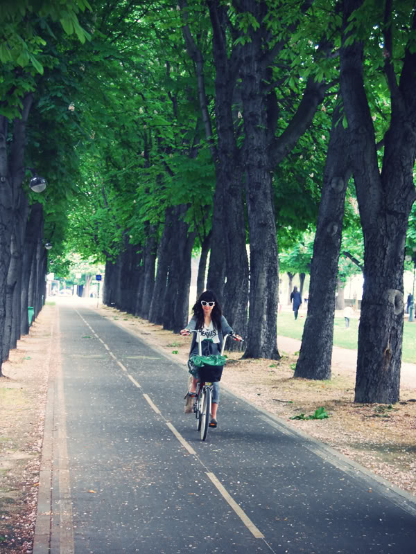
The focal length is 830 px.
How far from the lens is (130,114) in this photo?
2344 centimetres

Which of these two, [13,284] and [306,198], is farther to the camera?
[306,198]

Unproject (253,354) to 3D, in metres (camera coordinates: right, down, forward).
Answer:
(1.28, 2.18, 23.30)

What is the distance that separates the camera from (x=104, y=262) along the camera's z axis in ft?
243

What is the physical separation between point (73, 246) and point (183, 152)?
1308 inches

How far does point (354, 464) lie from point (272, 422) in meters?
3.35

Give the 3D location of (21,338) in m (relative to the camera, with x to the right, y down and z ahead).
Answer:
(-6.90, 2.30, 30.59)

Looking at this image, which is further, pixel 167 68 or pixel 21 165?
pixel 167 68

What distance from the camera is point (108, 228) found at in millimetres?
60219

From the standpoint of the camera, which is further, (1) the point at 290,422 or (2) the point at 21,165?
(2) the point at 21,165

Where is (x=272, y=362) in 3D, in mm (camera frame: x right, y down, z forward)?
(1806, 2386, 23000)

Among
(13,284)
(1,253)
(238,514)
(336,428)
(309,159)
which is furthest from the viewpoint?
(309,159)

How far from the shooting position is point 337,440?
1177 centimetres

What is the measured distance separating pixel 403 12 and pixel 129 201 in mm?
25386

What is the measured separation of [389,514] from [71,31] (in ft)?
16.7

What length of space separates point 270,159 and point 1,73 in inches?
384

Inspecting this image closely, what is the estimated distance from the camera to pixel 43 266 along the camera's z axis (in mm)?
59031

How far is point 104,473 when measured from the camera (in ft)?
29.9

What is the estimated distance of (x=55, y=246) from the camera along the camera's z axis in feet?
182

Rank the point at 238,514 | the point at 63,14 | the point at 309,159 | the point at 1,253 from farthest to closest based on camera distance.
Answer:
the point at 309,159 > the point at 1,253 > the point at 238,514 > the point at 63,14

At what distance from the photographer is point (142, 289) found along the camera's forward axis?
5572 cm

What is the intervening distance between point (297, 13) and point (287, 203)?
1104 centimetres

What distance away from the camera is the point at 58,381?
1775 cm
